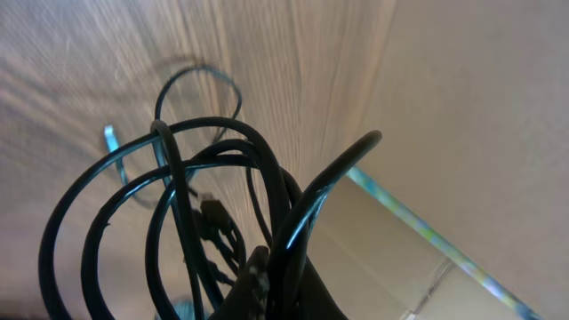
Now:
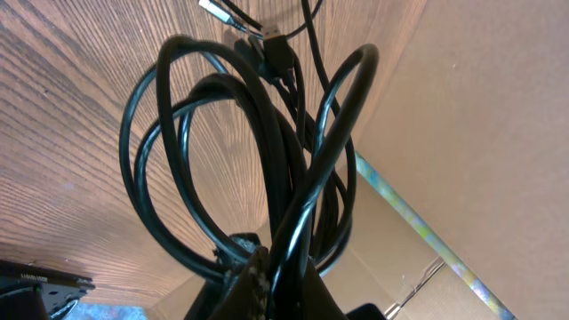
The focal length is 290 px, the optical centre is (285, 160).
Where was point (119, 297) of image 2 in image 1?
out of view
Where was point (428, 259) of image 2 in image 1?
[436, 261]
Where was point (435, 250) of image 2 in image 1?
[441, 251]
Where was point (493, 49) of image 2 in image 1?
[463, 49]
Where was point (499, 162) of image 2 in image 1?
[487, 156]
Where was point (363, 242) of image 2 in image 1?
[368, 252]
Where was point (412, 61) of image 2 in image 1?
[389, 70]
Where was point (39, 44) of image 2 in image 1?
[18, 102]
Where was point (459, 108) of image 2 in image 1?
[441, 109]
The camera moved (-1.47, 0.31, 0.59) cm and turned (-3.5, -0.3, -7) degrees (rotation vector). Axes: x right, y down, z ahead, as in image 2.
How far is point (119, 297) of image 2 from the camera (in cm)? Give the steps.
Same point in image 1: out of view, so can't triangulate
Depth ≈ 62.4 cm
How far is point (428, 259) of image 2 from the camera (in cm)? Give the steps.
Same point in image 1: (436, 261)
Lens distortion: small
Corrected for the turn = (436, 261) rotated by (3.5, 0.3, 7) degrees = (423, 259)
Disparity in x = 423 − 428 = -5 px, too small to triangulate
Depth ≈ 90.2 cm
